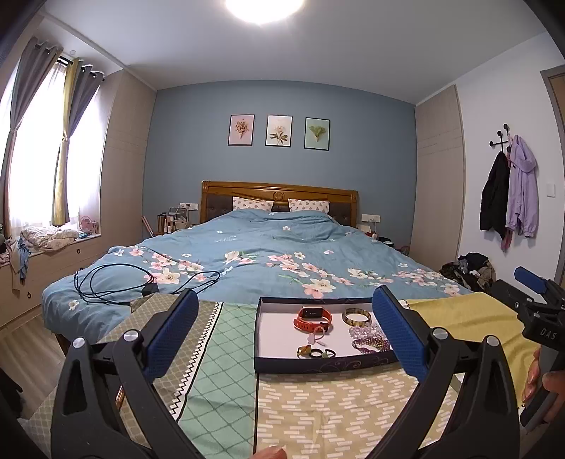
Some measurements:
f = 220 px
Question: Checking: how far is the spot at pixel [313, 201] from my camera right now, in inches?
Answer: 89.6 in.

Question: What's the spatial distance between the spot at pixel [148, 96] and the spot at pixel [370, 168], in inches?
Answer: 122.5 in.

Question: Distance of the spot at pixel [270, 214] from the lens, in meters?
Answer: 2.157 m.

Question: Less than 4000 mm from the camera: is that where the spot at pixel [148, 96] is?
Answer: Yes.

